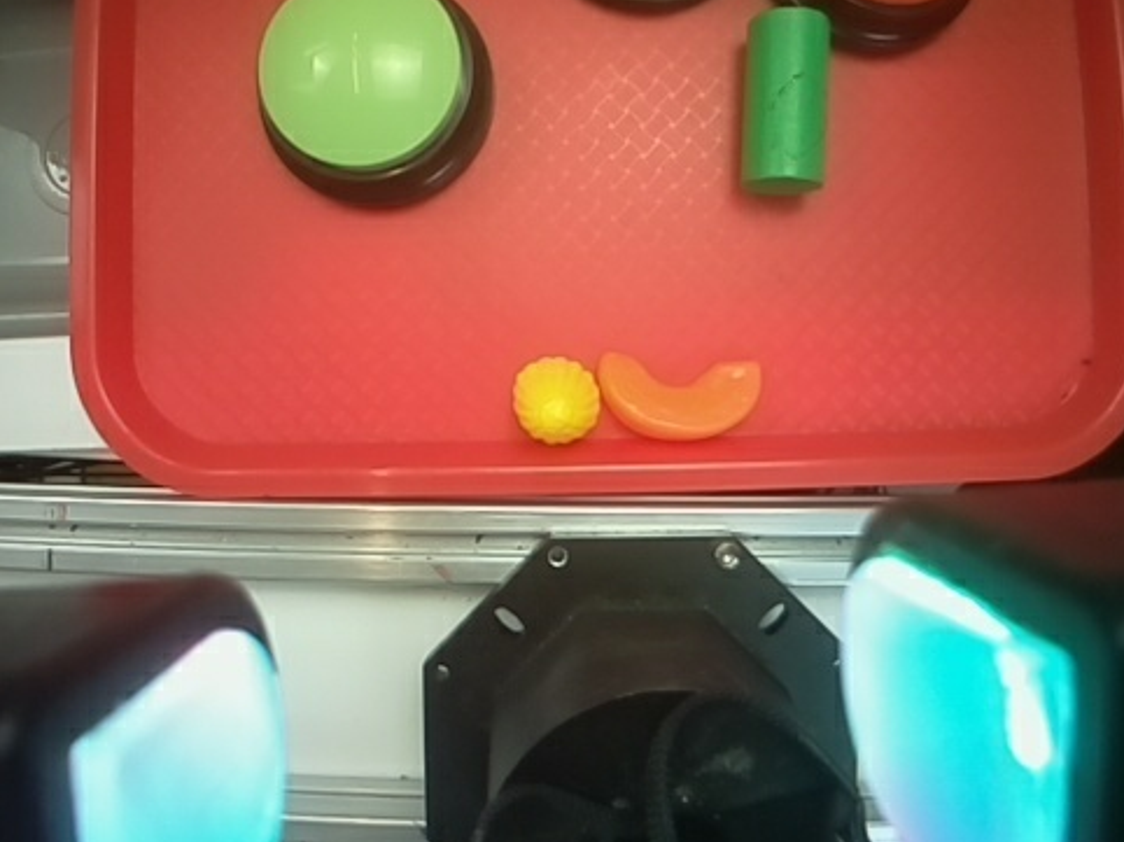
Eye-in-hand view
### What's the minimum gripper opening that fits around the yellow corn cob? Tell me briefly.
Around 1.2 in across.

### If I'm looking through this camera, how far away is the yellow corn cob? Tell me briefly.
Roughly 10.1 in from the viewpoint.

